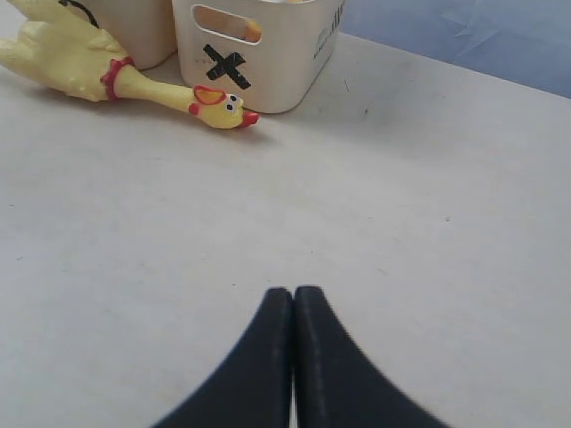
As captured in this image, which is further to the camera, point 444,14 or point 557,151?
point 444,14

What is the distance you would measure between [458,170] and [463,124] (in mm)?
92

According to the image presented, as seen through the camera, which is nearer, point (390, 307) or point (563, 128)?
point (390, 307)

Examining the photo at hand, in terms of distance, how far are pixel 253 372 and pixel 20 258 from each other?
396mm

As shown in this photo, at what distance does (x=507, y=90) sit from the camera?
66.8 cm

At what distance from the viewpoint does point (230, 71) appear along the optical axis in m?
0.541

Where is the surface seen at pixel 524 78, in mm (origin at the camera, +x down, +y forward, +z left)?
(-216, 776, -380)

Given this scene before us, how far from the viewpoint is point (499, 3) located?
72.2 centimetres

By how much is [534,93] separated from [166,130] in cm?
49.6

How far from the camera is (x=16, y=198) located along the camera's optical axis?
0.458m

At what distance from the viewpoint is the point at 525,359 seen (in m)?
0.396

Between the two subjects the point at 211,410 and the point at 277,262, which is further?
the point at 277,262

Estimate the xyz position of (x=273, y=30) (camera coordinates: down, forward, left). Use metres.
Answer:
(-0.183, 0.485, 0.012)

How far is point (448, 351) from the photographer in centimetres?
39.4

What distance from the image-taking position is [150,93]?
0.539 metres

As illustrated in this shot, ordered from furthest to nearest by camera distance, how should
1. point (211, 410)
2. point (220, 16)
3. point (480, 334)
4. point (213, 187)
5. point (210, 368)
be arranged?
point (220, 16)
point (213, 187)
point (480, 334)
point (210, 368)
point (211, 410)

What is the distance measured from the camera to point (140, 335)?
0.379m

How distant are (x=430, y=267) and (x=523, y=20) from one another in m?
0.487

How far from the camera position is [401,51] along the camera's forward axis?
28.15 inches

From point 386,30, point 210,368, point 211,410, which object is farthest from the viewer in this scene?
point 386,30

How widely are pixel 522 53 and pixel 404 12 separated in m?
0.196

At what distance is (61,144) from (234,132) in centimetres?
17.9

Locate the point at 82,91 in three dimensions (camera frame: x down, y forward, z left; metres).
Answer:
(-0.133, 0.534, 0.219)
